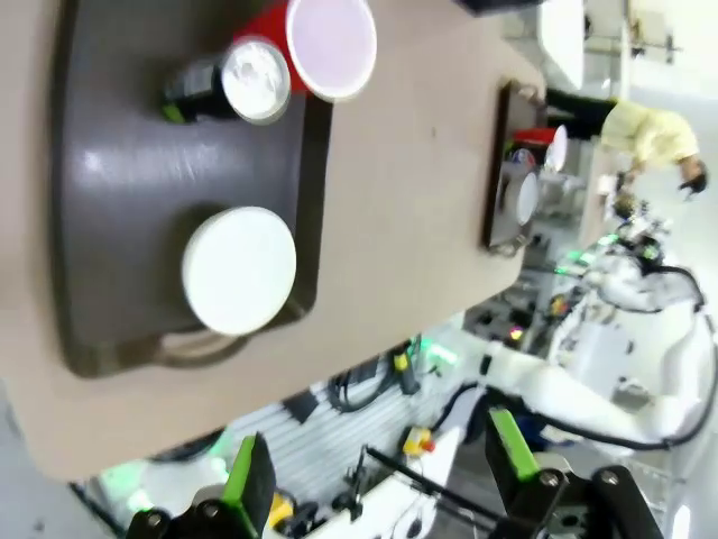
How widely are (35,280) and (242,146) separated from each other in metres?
0.238

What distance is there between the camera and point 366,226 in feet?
1.903

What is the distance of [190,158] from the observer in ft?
1.144

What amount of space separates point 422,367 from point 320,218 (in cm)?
82.4

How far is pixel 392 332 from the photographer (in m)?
0.713

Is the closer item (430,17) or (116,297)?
(116,297)

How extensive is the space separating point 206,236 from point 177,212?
0.209ft

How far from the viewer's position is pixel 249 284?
1.221 feet

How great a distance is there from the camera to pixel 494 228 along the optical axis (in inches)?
34.69

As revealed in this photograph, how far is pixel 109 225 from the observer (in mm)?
307

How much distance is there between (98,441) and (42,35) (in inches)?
15.10

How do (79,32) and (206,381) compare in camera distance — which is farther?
(206,381)

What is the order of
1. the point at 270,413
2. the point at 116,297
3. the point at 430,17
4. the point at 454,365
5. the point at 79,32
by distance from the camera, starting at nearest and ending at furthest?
the point at 79,32, the point at 116,297, the point at 430,17, the point at 270,413, the point at 454,365

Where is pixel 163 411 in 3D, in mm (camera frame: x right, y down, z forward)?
(-210, 149, 407)

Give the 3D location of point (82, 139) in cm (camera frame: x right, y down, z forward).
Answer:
(-21.4, -11.1, 26.4)

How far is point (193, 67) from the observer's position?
0.249 m

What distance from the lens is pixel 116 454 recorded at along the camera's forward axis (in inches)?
14.35

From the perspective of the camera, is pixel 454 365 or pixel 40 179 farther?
pixel 454 365

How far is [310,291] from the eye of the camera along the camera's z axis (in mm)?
482

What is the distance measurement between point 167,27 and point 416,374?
3.434 ft

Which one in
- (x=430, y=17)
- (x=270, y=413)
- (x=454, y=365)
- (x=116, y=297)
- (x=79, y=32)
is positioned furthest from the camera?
(x=454, y=365)

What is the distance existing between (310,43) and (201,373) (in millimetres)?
359

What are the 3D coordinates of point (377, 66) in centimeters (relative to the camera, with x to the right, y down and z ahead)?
(3.7, -28.5, 49.9)
